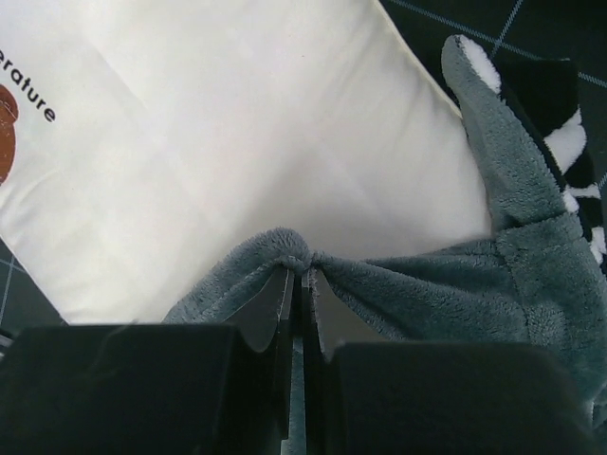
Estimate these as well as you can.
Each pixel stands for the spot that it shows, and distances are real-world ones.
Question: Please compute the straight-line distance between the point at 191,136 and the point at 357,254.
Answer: roughly 4.6 in

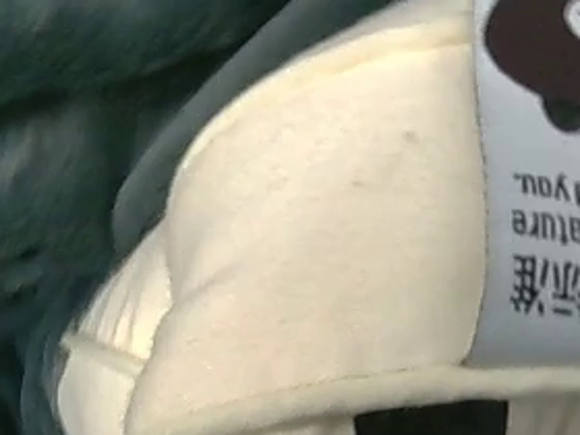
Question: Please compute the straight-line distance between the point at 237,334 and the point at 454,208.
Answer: roughly 1.0 in

